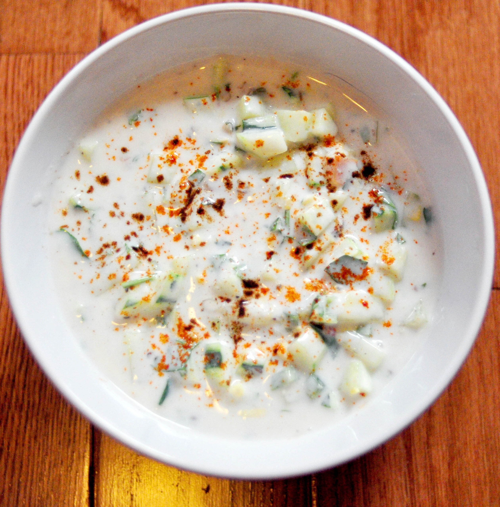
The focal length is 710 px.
Q1. Give me the depth of the diced cucumber piece at column 347, row 309. Report lengths in cm.
A1. 22.0 centimeters

Q2. What's the distance from my viewpoint to the spot at pixel column 444, row 168 (cm)?
A2. 21.8 centimeters

Q3. Camera-to-spot at pixel column 342, row 355 range (cm)?
A3. 22.2 centimeters

Q4. Depth estimate for the spot at pixel column 7, row 253, please. Report lengths in cm.
A4. 20.6 centimeters

